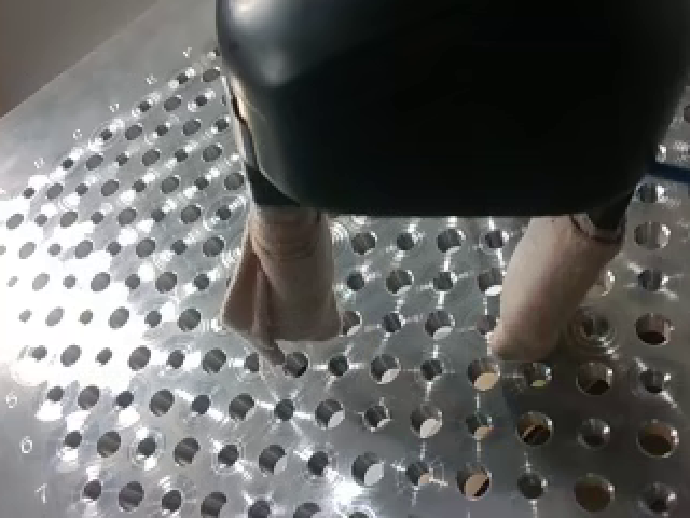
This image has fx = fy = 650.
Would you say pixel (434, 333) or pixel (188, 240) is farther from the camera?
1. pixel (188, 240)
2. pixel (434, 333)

1. pixel (188, 240)

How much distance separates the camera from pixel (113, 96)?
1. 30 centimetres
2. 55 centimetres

1. 30 centimetres

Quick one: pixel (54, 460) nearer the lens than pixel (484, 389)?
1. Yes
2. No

2. No

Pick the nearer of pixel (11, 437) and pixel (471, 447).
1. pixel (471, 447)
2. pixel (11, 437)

1. pixel (471, 447)

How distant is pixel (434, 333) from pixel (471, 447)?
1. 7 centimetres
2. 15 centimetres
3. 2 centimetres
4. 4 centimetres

4. 4 centimetres

